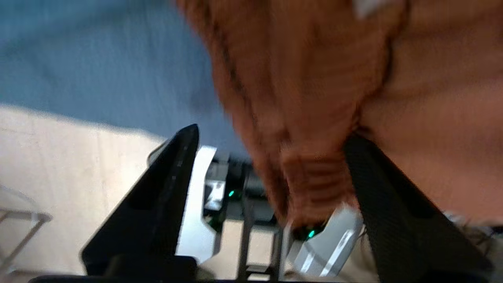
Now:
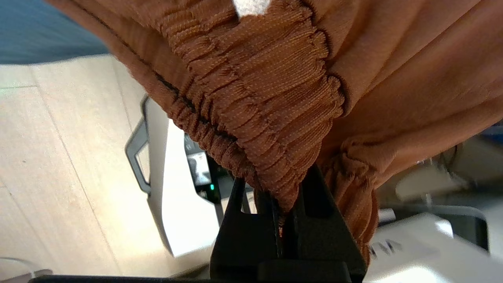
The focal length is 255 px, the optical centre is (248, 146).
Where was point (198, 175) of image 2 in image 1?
[210, 200]
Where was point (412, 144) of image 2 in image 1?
out of view
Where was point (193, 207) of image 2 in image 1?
[194, 228]
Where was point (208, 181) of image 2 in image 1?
[218, 207]
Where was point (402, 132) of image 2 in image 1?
out of view
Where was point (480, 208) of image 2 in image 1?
out of view
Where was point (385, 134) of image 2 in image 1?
out of view
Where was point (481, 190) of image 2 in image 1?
out of view
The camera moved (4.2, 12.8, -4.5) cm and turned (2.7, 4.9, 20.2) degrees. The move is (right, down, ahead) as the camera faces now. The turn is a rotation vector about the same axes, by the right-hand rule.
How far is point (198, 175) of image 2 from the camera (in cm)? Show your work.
In image 1: (210, 200)
Lens distortion: small
With the camera's turn undone = (210, 200) rotated by (-2.7, -4.9, -20.2) degrees = (211, 227)
Parallax in y = 227 - 175 = 52 px
Pixels from centre = 227 - 146 = 81 px
Depth = (focal length * move down - pixels from centre * move ahead) / parallax = (255 * 12.8 - 81 * (-4.5)) / 52 = (3264 - (-364.5)) / 52 = 3628.5 / 52 = 69.8 cm
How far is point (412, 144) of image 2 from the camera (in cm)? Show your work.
In image 1: out of view, so can't triangulate
Depth ≈ 12.8 cm
